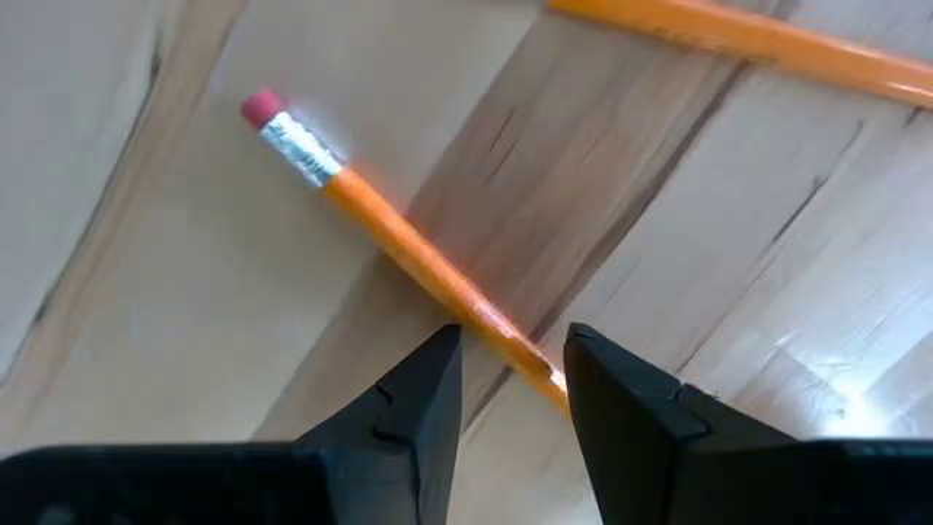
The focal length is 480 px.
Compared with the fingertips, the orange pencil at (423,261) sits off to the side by 2.2 cm left.
